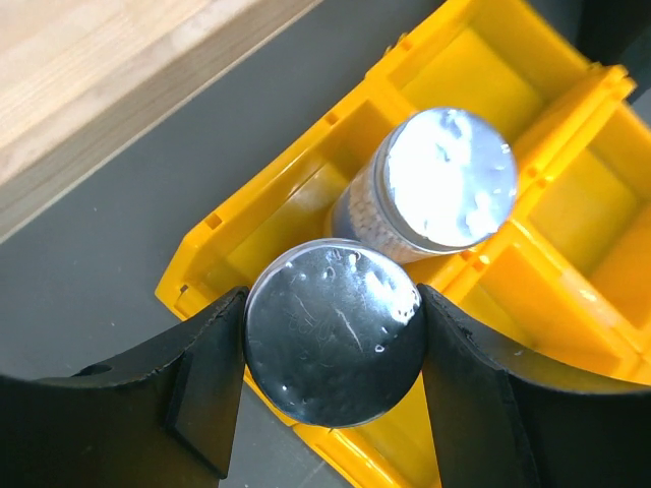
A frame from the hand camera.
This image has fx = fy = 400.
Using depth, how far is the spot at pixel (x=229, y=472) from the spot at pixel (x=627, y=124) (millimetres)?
Around 391 millimetres.
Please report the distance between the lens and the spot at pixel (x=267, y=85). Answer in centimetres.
Around 30.6 centimetres.
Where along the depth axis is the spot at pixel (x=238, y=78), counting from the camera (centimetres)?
Around 30.3 centimetres.
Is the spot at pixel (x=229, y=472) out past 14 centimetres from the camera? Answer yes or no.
Yes.
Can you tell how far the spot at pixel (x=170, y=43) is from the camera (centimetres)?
Around 24.5 centimetres.
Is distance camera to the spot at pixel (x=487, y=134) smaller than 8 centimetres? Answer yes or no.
No.
